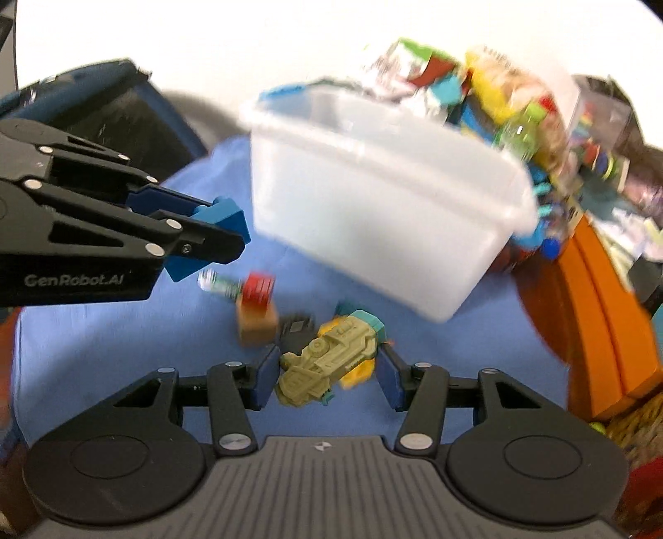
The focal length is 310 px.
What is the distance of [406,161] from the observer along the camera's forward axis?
20.1 centimetres

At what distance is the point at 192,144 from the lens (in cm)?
70.8

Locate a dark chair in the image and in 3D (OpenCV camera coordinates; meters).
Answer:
(107,112), at (-0.541, -0.408, 0.531)

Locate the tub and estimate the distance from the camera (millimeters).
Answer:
(373, 207), 243 millimeters

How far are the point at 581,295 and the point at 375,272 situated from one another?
33.8cm

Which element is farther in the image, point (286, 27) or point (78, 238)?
point (286, 27)

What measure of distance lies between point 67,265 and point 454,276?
0.835ft

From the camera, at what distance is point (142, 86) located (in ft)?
1.675

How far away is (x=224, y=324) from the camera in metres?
0.252

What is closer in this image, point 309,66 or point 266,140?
point 266,140

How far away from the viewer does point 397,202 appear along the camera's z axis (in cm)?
22.8

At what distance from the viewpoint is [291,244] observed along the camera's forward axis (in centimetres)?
32.2

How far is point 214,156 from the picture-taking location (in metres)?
0.440

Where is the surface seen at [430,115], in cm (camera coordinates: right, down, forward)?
(16.7, -26.5, 43.4)

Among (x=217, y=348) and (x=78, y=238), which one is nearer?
(x=78, y=238)

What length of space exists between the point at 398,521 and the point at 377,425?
19.3 cm

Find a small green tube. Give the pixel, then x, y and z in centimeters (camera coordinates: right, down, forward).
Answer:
[219, 286], at (-9.0, 0.7, 24.6)

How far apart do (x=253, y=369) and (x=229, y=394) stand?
0.024m

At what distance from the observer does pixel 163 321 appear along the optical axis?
0.789 ft

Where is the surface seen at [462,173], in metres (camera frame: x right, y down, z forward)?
(0.161, -0.126, 0.331)

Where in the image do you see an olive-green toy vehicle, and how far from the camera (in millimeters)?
(327, 360), 138 millimeters

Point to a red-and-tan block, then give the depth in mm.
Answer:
(255, 314), 232 mm
